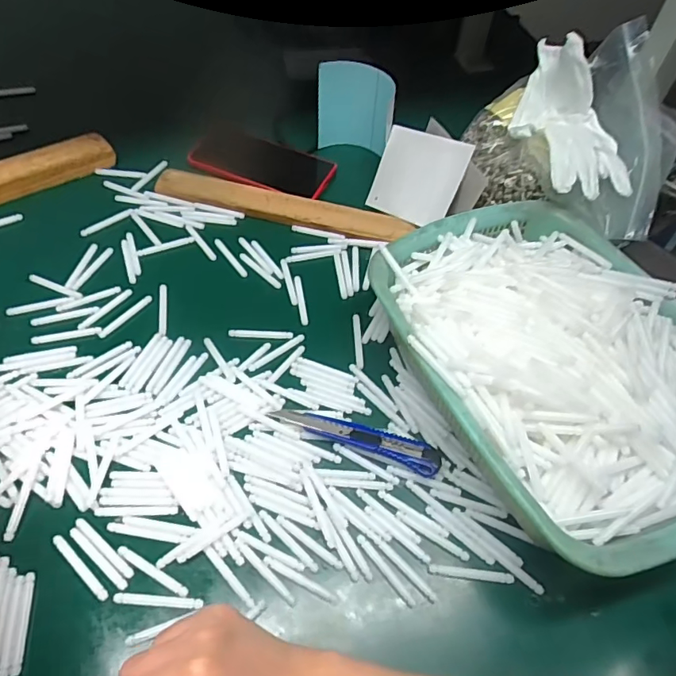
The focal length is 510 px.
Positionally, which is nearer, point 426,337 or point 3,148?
point 426,337

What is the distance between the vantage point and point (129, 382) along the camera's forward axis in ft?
1.426

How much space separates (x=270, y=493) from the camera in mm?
385

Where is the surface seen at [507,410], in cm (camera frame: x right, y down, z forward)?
(11.8, 5.1, 35.5)

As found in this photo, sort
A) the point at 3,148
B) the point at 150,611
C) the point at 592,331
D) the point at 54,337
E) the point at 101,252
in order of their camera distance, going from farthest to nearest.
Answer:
the point at 3,148 > the point at 101,252 > the point at 54,337 > the point at 592,331 > the point at 150,611

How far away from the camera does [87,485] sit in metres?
0.380

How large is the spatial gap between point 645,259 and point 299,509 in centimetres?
44.8

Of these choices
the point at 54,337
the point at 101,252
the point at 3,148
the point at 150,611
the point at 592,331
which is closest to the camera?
the point at 150,611

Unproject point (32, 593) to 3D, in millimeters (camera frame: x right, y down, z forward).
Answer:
(-205, 172, 341)

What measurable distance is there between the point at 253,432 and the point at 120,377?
127mm

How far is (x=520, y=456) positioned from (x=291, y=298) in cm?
25.6

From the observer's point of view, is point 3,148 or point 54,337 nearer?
point 54,337

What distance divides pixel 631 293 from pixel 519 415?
0.511 feet

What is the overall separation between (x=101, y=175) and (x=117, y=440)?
33.5 cm

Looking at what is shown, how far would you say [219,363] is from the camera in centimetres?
44.5

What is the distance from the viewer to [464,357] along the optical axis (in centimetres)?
37.3

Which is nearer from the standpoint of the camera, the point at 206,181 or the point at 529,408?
the point at 529,408

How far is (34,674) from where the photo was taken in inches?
12.49

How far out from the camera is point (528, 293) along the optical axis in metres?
0.405

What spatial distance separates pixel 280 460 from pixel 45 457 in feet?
0.587

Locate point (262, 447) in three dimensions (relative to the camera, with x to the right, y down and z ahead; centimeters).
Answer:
(-6.1, 8.8, 40.6)

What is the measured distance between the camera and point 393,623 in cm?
34.4

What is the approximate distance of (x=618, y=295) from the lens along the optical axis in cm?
41.4
